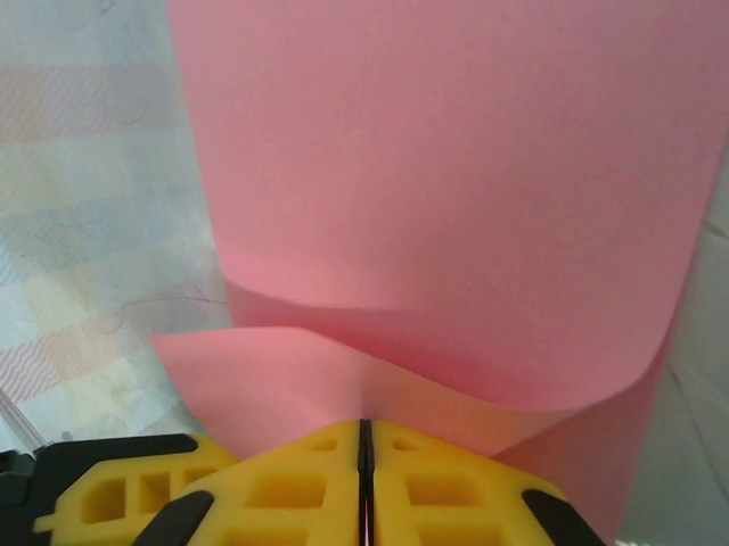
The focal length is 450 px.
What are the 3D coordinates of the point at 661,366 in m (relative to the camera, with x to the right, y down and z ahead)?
(0.040, 0.012, 0.059)

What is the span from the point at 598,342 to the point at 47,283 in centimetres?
26.7

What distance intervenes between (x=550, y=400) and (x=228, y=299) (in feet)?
0.278

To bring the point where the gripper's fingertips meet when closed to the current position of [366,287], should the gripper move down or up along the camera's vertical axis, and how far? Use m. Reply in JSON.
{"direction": "up", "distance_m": 0.033}

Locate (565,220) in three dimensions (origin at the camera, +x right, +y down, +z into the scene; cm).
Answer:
(2.8, -0.7, 6.0)

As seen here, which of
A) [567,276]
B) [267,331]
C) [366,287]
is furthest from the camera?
[267,331]

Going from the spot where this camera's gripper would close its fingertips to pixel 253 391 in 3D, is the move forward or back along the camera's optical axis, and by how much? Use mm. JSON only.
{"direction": "forward", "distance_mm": 28}

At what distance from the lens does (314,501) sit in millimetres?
70

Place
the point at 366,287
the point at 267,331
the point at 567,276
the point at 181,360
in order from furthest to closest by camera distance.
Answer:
the point at 181,360, the point at 267,331, the point at 366,287, the point at 567,276

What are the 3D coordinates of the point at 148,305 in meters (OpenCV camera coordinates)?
(-0.076, 0.011, 0.160)

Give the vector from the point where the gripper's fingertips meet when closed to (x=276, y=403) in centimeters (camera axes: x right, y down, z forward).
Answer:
(-2.3, -0.2, 2.3)

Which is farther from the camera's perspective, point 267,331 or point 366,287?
point 267,331

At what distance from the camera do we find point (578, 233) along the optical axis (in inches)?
2.35

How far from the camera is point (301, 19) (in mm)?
76

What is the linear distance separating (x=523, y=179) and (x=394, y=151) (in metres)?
0.022

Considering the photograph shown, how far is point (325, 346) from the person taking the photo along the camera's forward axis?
0.098 metres

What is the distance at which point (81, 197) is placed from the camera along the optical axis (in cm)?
16.7

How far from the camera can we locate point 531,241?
2.52 inches

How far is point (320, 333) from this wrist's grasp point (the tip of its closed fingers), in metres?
0.025

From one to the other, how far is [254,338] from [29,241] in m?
0.194

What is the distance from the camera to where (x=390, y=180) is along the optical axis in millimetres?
76

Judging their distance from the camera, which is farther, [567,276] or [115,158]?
[115,158]

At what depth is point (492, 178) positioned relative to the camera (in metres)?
0.065

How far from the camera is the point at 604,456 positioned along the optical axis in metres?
0.068

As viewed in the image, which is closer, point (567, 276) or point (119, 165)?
point (567, 276)

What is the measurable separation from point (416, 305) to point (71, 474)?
102 mm
